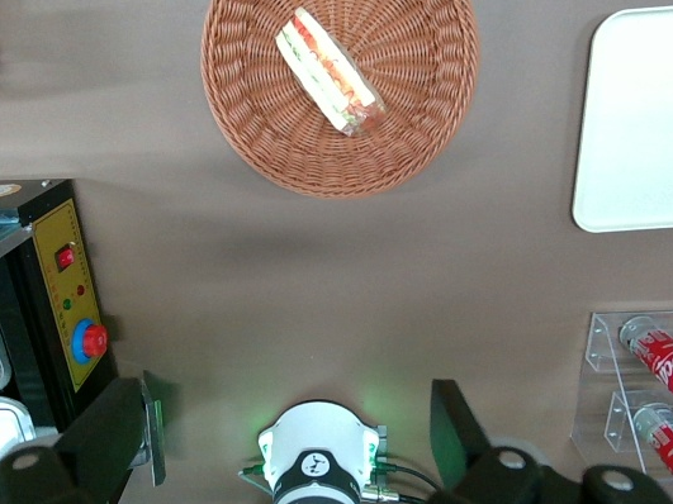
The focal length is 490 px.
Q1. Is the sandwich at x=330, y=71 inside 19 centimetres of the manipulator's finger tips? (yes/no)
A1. No

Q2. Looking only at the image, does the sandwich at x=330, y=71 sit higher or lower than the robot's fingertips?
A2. Higher

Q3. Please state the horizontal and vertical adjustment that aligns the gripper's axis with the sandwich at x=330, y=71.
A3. 1.8 centimetres right; 15.2 centimetres up

